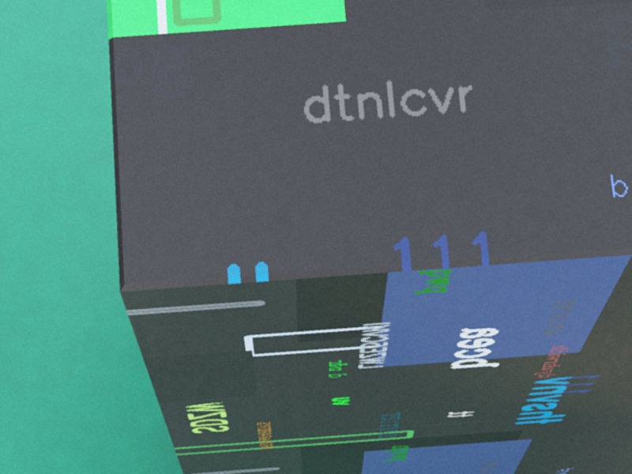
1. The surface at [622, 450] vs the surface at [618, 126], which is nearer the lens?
The surface at [618, 126]
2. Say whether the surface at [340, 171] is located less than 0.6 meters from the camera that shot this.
Yes
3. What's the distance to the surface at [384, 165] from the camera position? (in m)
~0.283 meters
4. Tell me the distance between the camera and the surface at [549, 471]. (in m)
~0.445 meters
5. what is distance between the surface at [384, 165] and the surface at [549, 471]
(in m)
~0.181 meters
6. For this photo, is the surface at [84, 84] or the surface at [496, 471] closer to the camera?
The surface at [496, 471]
